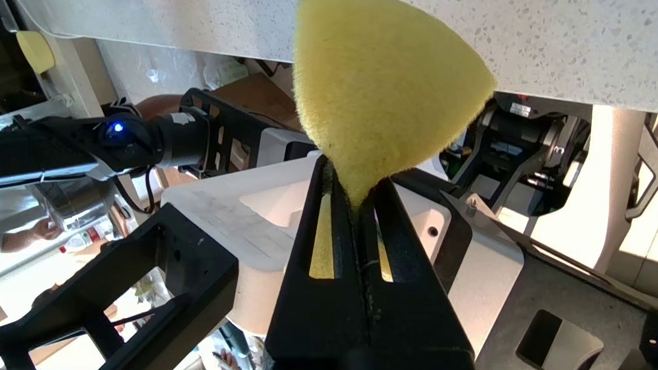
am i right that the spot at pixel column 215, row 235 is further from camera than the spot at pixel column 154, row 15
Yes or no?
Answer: No
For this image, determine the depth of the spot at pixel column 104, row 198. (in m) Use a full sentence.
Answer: The depth of the spot at pixel column 104, row 198 is 1.233 metres.
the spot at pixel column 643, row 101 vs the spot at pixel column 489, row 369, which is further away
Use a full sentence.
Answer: Of the spot at pixel column 643, row 101 and the spot at pixel column 489, row 369, the camera is farther from the spot at pixel column 489, row 369.
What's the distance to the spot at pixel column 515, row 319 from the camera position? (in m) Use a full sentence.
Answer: From the viewpoint of this photo, the spot at pixel column 515, row 319 is 0.385 metres away.
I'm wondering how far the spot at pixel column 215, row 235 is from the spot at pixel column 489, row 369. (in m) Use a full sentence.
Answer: The spot at pixel column 489, row 369 and the spot at pixel column 215, row 235 are 0.324 metres apart.
